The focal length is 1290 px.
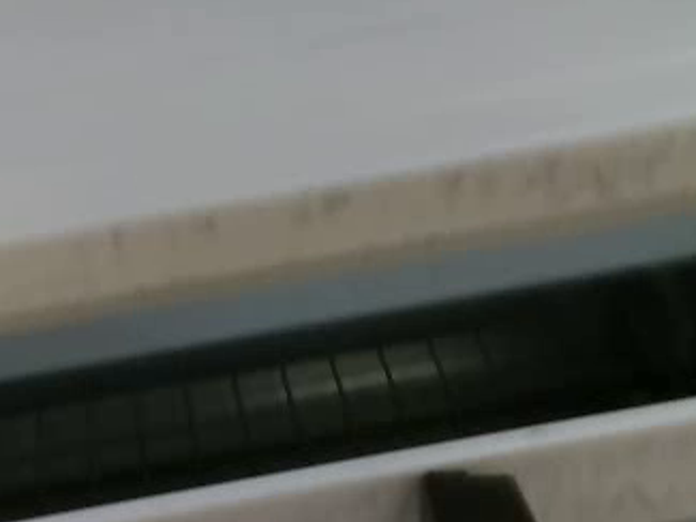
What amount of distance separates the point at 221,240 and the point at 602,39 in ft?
0.289

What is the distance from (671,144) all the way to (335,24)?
0.260 ft

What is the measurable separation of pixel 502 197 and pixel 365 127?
0.029 meters

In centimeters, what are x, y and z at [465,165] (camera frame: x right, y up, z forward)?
(2.1, 1.7, 23.5)

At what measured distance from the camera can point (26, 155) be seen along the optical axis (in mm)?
246

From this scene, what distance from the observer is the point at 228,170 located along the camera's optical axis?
9.28 inches

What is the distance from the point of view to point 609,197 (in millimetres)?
245

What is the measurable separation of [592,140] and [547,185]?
0.037 ft

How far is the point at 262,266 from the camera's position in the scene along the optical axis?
23.8cm

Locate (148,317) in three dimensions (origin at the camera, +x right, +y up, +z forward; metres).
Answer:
(-0.037, -0.011, 0.240)

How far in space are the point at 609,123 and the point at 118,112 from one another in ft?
0.309

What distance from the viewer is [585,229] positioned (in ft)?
0.815

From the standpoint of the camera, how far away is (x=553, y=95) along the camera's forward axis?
24.8 centimetres

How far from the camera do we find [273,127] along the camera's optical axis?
24.7 cm

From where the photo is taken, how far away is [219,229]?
0.231 m

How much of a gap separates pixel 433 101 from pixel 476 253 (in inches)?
1.18

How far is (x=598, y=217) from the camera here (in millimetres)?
247

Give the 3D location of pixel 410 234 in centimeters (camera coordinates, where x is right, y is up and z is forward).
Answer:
(1.1, 0.5, 24.1)
